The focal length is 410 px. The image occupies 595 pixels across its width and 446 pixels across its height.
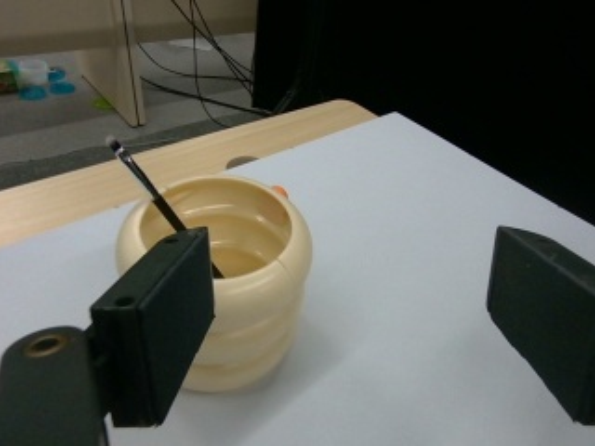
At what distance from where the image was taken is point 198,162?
45.8 cm

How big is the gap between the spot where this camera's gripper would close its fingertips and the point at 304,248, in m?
0.10

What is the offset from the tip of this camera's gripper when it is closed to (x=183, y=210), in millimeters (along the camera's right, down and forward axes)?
(-86, -15, 140)

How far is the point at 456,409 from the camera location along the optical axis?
0.843 ft

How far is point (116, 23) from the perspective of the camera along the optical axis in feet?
4.54

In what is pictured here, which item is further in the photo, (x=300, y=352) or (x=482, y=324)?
(x=482, y=324)

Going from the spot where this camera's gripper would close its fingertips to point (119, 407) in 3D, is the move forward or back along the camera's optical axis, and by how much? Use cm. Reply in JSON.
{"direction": "back", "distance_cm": 4.2}

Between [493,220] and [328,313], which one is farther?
[493,220]

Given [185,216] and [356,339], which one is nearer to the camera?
[185,216]

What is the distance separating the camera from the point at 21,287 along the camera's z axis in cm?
28.5

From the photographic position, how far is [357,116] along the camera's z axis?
23.25 inches

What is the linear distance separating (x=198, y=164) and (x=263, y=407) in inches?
11.36

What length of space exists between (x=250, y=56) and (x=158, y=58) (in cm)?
47.4

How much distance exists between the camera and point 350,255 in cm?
35.0

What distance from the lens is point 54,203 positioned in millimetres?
383

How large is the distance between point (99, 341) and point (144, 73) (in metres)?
2.19

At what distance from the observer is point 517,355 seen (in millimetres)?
292

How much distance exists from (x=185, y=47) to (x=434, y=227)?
2.30 m

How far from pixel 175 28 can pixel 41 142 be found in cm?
64.0

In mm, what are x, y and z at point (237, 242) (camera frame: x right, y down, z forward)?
(-41, 13, 278)

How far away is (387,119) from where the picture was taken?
1.803 feet

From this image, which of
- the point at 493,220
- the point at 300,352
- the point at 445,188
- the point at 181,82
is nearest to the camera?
the point at 300,352

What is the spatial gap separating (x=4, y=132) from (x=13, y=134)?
33mm

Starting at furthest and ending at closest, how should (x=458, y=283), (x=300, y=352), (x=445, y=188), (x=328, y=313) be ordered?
(x=445, y=188), (x=458, y=283), (x=328, y=313), (x=300, y=352)

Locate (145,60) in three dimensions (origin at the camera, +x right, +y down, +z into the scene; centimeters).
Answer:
(-77.8, -83.9, 211.8)

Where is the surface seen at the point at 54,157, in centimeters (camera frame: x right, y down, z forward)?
(-84.6, -23.1, 145.3)

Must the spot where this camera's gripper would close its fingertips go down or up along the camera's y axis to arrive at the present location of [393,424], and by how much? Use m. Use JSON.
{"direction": "down", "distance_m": 0.117}
